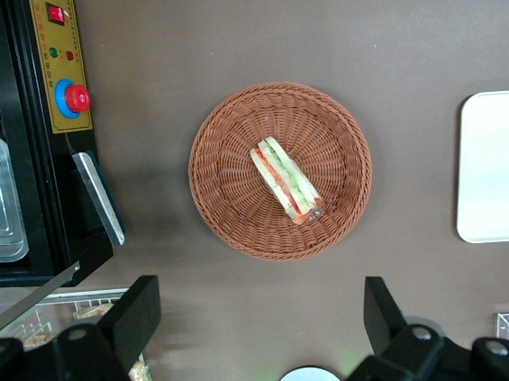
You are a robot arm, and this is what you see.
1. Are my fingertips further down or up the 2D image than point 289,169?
down
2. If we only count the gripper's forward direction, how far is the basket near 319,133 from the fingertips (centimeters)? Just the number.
43.2
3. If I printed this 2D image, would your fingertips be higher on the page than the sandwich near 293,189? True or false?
false
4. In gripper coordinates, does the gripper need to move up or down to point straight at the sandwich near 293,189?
down
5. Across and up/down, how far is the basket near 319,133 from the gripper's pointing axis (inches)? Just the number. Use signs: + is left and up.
-2.4, 1.6
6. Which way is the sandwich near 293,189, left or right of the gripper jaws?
right
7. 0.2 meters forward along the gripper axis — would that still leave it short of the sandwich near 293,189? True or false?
true
